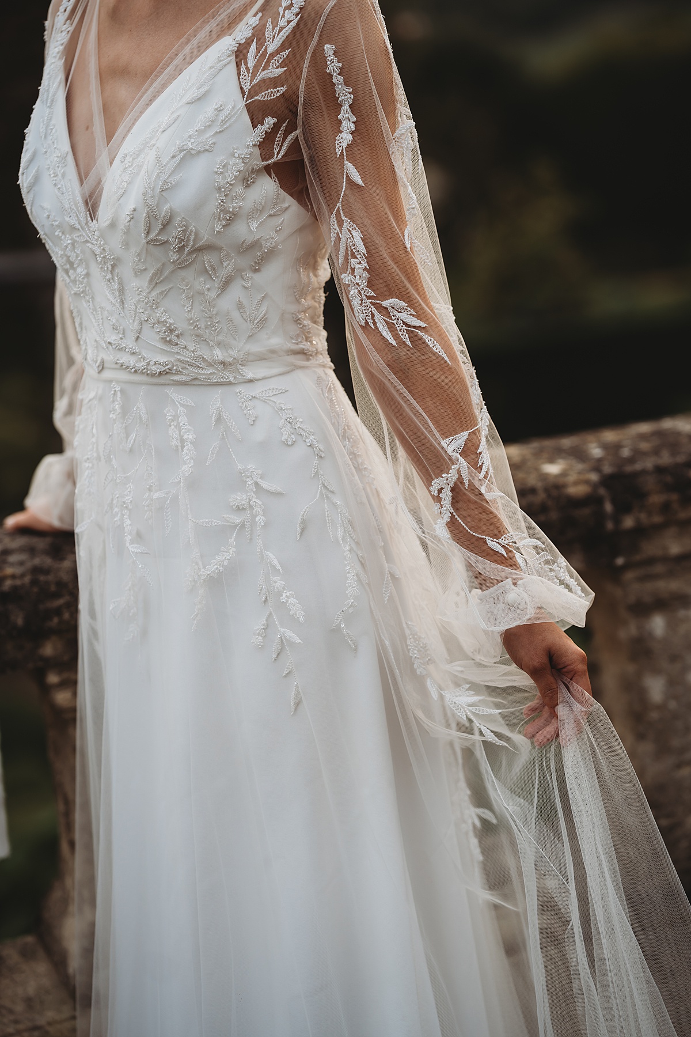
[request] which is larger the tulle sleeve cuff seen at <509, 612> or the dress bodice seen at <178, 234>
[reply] dress bodice
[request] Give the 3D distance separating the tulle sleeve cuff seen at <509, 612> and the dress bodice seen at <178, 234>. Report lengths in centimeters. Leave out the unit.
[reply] 51
